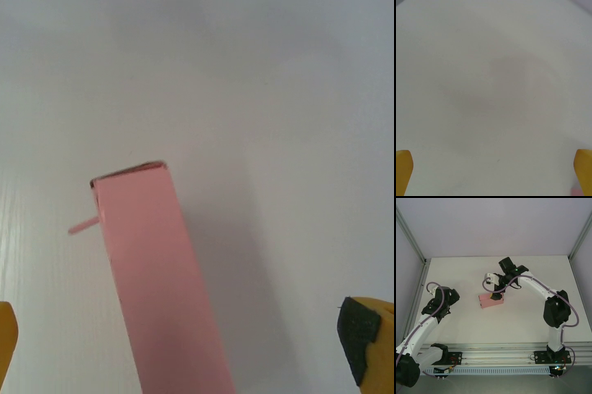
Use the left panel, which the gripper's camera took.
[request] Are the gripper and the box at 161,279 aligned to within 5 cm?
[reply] Yes
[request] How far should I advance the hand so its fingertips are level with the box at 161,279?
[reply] 43 mm
